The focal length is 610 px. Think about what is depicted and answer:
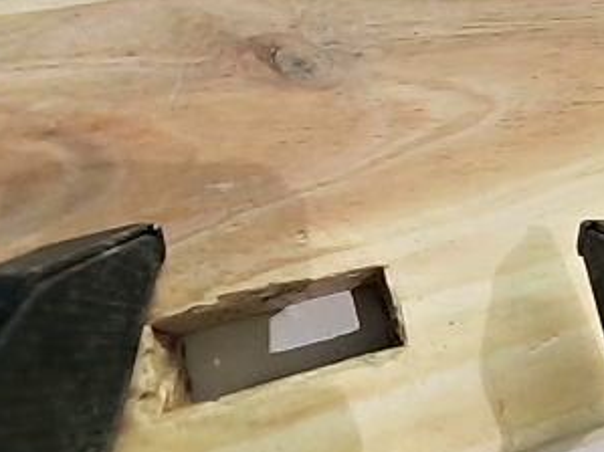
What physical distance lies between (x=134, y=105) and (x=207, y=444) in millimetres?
59

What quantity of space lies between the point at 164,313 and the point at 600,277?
0.220 feet

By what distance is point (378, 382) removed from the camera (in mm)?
95

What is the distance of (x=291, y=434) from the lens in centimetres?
9.2

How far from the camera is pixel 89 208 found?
104 mm

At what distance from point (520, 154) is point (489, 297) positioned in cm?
3.1

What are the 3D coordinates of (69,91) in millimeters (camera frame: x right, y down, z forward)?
(-41, -24, 111)

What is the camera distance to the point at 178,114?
0.111 metres

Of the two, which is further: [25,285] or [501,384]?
[501,384]

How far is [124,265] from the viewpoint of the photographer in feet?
0.285

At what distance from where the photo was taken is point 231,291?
0.100m

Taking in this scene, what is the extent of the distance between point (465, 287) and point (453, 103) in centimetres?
3.8

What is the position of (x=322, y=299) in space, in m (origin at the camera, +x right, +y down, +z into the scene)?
(0.004, 0.013, 0.106)

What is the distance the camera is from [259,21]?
0.122 m

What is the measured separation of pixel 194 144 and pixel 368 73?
1.46 inches

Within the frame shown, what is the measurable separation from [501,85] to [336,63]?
0.034 metres

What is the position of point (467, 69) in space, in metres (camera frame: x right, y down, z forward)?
(0.034, -0.032, 0.122)

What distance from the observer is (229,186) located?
4.21 inches

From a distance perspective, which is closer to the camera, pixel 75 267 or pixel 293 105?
pixel 75 267

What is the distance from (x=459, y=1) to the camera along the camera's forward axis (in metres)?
0.130
